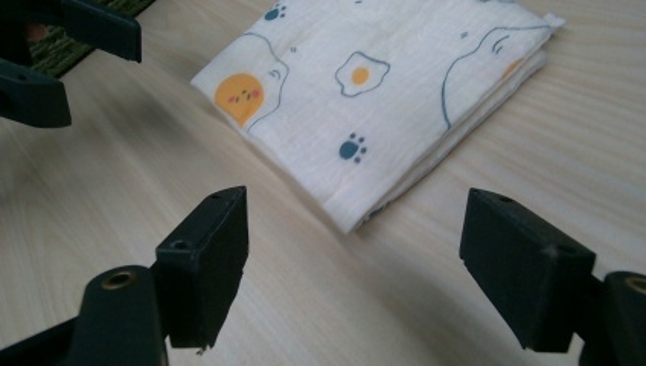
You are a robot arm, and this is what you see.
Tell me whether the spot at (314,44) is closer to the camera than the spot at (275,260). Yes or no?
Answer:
no
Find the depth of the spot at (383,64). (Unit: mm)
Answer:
186 mm
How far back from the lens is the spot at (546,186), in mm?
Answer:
147 mm
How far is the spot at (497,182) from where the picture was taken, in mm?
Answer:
154 mm
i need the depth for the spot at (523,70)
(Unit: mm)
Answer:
166 mm
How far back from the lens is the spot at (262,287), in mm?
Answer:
163 mm
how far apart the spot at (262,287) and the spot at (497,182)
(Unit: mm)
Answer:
123 mm
